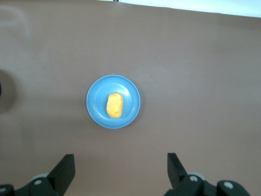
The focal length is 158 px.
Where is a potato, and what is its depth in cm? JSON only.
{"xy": [115, 105], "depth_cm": 54.5}
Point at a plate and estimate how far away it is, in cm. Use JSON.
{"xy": [96, 102], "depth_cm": 58.9}
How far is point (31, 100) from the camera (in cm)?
59.7
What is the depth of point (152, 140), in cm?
60.4
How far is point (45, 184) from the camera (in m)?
0.101
